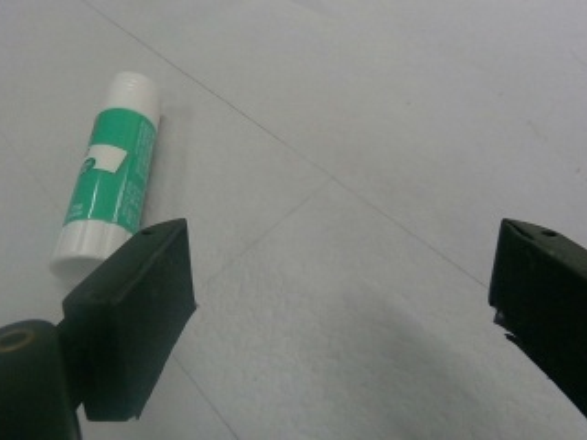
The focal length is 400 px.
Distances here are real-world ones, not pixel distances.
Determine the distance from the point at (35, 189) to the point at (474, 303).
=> 7.5 inches
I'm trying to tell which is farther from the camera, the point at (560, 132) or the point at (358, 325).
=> The point at (560, 132)
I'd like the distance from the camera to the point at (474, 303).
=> 5.4 inches
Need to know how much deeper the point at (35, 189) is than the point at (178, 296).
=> 3.6 inches
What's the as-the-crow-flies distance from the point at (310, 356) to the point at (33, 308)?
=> 4.1 inches
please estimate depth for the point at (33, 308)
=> 5.9 inches
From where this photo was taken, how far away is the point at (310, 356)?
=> 5.2 inches
